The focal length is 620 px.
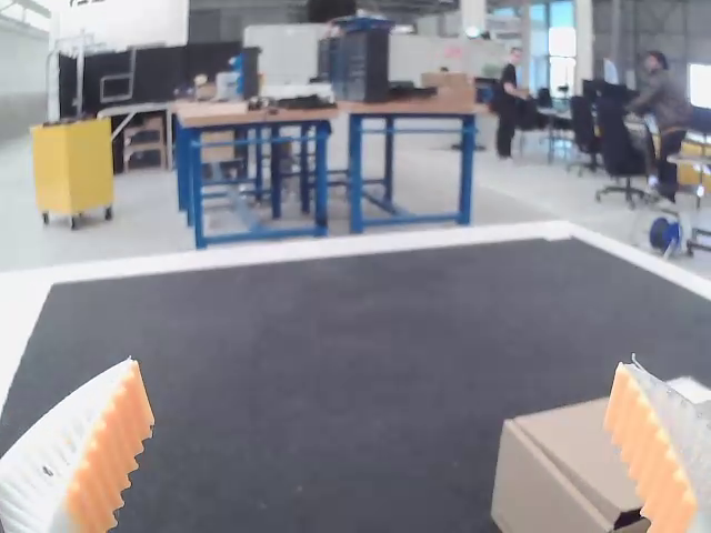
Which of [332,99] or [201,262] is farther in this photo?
[332,99]

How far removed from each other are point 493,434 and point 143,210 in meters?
4.78

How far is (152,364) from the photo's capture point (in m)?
0.64

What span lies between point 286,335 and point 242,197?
4.31m

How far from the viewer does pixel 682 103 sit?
4438mm

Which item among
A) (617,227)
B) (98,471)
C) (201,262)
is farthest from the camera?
(617,227)

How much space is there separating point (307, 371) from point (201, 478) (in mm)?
213

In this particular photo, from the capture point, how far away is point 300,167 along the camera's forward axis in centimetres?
459.7

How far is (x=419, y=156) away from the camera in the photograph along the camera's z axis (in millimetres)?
7147

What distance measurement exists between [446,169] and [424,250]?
5386mm

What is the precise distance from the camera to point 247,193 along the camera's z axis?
4.86 metres

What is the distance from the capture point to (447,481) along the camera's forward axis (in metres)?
0.46

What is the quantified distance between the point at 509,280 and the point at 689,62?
22.193 feet

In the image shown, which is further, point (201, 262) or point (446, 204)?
point (446, 204)

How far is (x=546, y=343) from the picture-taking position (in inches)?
28.38

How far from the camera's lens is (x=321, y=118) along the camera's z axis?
3.16m

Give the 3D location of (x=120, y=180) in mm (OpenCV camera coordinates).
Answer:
(-2944, -1088, 6237)

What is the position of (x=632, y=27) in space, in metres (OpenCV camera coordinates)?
(3.224, -3.236, 6.683)

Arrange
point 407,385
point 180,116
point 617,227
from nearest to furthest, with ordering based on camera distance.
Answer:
point 407,385, point 180,116, point 617,227

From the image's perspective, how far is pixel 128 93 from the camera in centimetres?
657.9

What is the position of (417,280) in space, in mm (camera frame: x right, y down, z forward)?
(52, 4, 938)

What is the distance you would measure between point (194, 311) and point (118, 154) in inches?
267.58
